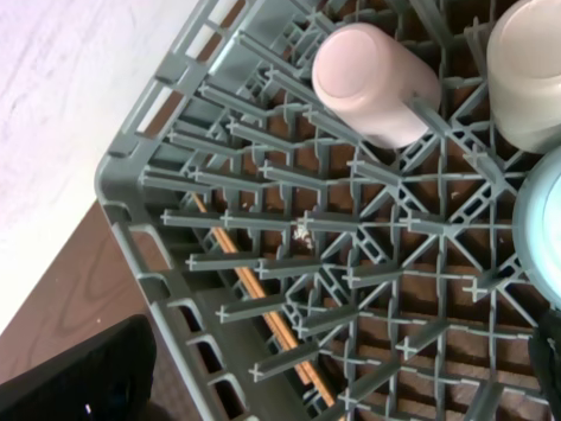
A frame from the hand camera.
### What's the camera's distance to the grey rack at pixel x=278, y=147?
14.6 inches, roughly.

### For alignment with the grey rack at pixel x=278, y=147, is a left correction of the hand required? Reply YES or NO.
YES.

